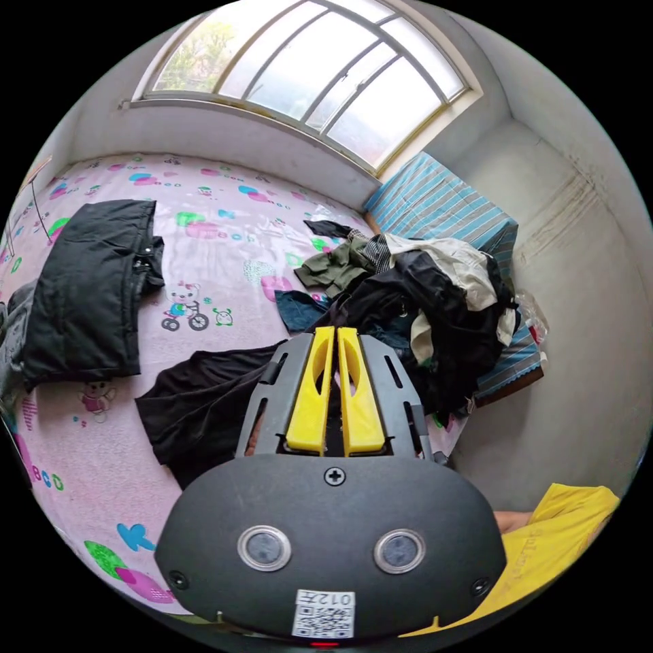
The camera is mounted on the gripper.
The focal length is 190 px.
Which is more close to camera, the spot at column 260, row 171 or the spot at column 474, row 388? Answer in JSON.

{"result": "spot at column 474, row 388"}

Quick check: how far is the spot at column 256, row 442 from the spot at column 190, row 323, in centimetres? Roughly is fine. Answer in JSON.

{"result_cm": 57}

What is the distance between the spot at column 260, row 171 and the spot at column 354, row 469, measured point to point, in centimetres? Roughly is fine. Answer in JSON.

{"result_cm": 207}

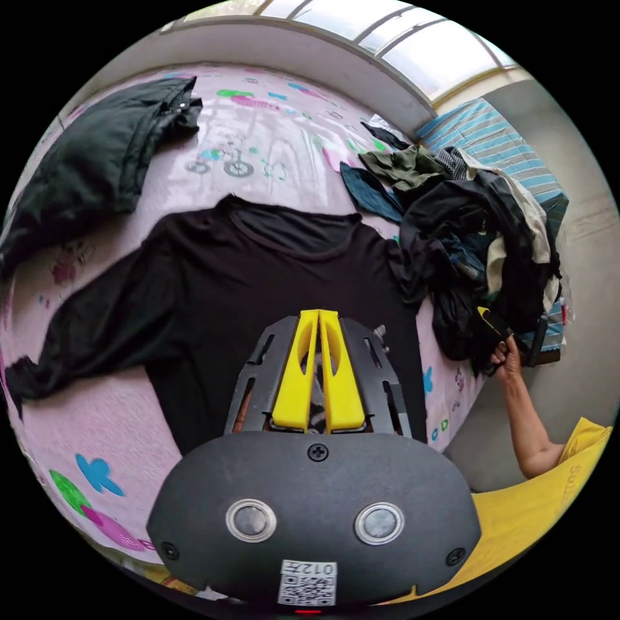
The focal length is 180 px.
Which is more close to camera, the spot at column 208, row 425 or the spot at column 422, row 205? Answer in JSON.

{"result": "spot at column 208, row 425"}

Quick check: how far is the spot at column 422, row 205 from the spot at column 376, row 233, in centimetres? Roughly is fine. Answer in JSON.

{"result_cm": 28}

What is the distance between the spot at column 240, row 360 and the spot at column 208, row 425, measured point to point, in centimetres? Roughly is fine. Answer in JSON.

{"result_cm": 11}

